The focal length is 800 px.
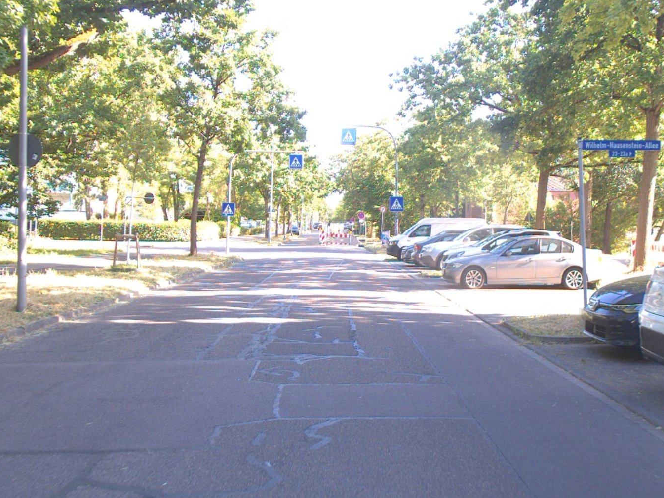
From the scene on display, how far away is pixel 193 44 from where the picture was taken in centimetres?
1845

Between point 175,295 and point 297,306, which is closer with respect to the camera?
point 297,306

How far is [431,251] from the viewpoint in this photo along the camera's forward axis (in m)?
29.3

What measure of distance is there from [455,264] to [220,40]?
847cm

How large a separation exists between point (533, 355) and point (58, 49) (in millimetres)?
13864

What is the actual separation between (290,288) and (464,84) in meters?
16.1

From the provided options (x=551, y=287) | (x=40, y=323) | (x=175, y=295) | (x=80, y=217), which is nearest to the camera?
(x=40, y=323)

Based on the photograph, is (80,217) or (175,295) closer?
(175,295)

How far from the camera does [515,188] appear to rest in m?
79.1

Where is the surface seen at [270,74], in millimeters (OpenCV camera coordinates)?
(-2601, -7049, 33784)

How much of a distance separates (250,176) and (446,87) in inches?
1862

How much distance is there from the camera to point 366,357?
9580 mm

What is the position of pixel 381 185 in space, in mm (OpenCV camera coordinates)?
(4687, -5748, 75372)

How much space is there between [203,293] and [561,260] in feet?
31.6

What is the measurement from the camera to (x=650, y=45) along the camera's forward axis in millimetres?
25619

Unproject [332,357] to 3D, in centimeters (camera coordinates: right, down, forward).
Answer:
(1, 124, 956)

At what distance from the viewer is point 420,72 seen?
34.8m

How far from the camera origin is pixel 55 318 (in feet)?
45.0

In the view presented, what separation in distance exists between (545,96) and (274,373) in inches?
765

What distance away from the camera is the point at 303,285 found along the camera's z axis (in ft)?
71.7

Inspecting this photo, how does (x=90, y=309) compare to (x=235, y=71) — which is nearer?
(x=90, y=309)

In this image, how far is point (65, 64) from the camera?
19.5m

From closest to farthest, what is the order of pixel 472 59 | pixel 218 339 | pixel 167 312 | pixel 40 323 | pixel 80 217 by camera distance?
1. pixel 218 339
2. pixel 40 323
3. pixel 167 312
4. pixel 472 59
5. pixel 80 217
